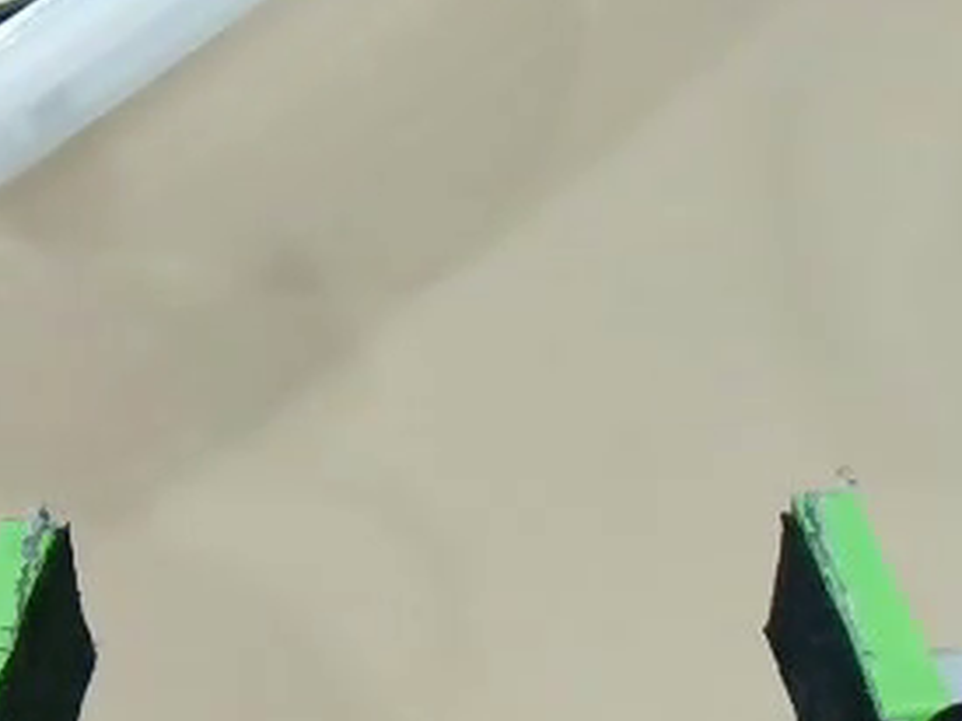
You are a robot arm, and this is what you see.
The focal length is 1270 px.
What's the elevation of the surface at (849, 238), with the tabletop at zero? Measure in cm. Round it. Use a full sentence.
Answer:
The surface at (849, 238) is 0 centimeters above the tabletop.
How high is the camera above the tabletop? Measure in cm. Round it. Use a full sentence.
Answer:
The lens's height over the tabletop is 39 centimeters.
